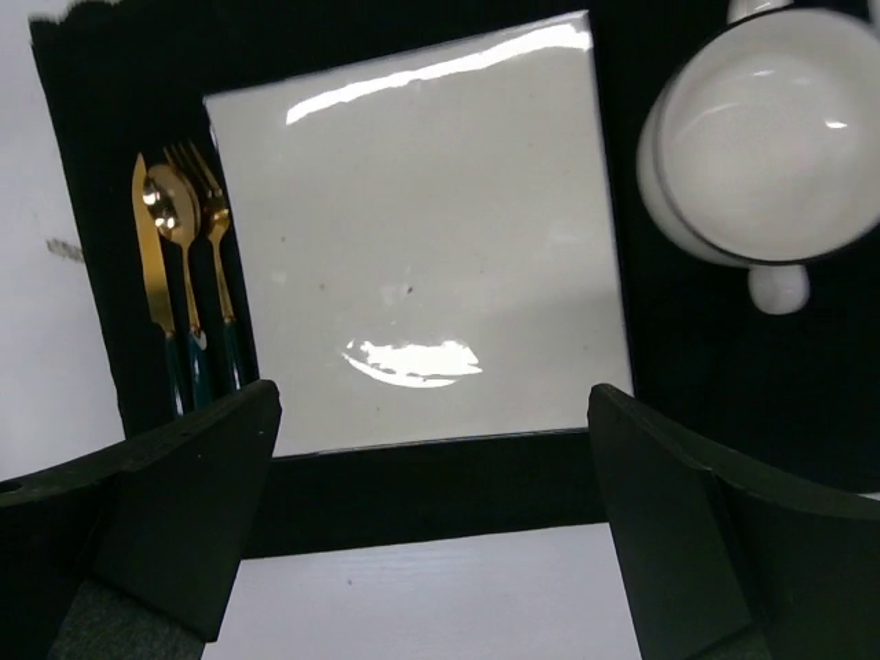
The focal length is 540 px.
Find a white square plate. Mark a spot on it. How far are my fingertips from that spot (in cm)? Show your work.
Where the fingertips would meet: pixel (430, 395), depth ≈ 14.9 cm
White square plate: pixel (420, 193), depth ≈ 30.0 cm
Ahead = object depth - fingertip depth = 30.0 - 14.9 = 15.1 cm
Right of the fingertips ≈ -1.2 cm
Down from the fingertips ≈ -9.3 cm
Straight-line distance = √(ahead² + right² + down²) = √(15.1² + (-1.2)² + (-9.3)²) = 17.8 cm
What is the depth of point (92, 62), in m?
0.334
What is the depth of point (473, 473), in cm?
31.1
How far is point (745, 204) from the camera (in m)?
0.272
